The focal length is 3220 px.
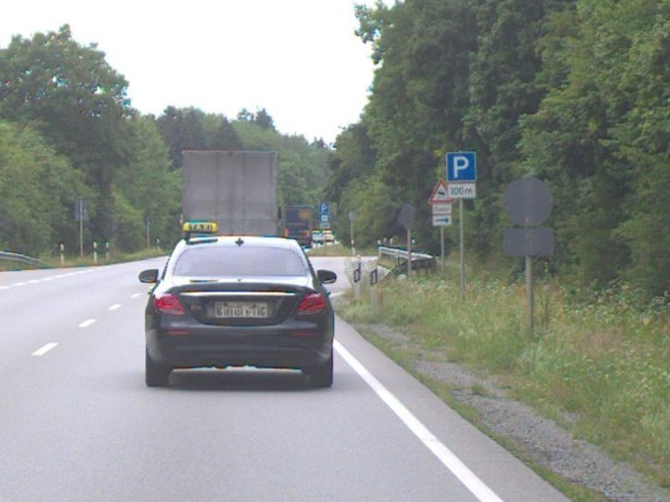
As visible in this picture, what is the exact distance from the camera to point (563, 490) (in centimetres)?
1899

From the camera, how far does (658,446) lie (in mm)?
23387

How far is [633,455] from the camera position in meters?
22.9

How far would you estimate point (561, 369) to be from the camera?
3366 centimetres
